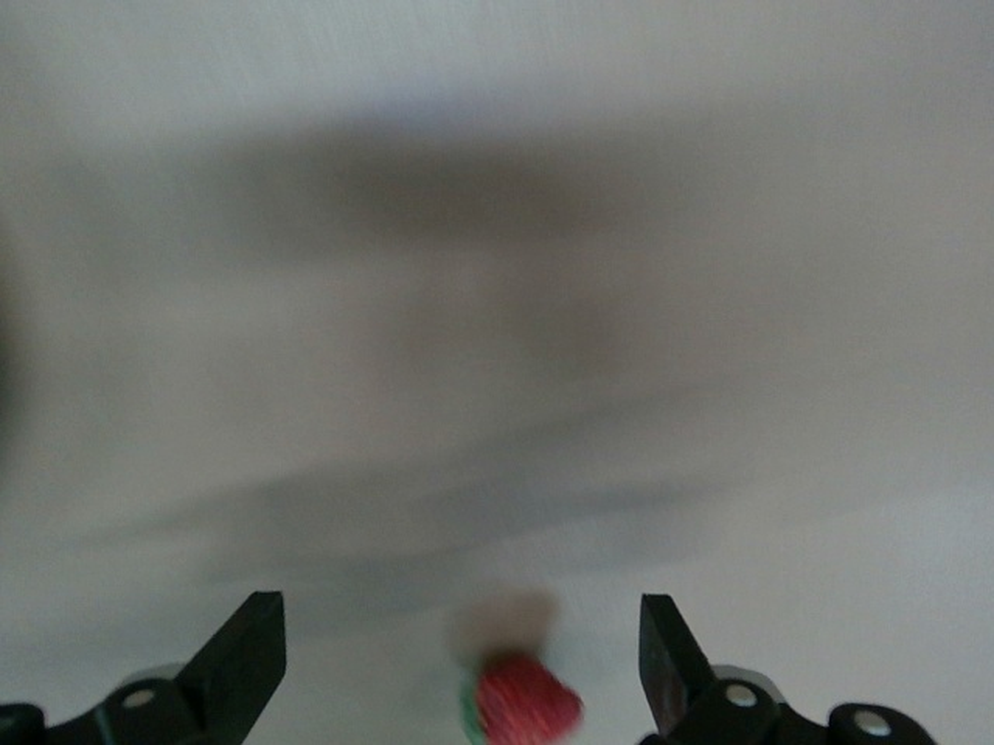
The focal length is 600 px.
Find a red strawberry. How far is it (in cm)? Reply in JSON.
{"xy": [525, 706], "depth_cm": 18.8}
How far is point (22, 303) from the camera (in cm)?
13.7
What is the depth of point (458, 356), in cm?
15.3
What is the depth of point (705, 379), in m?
0.162
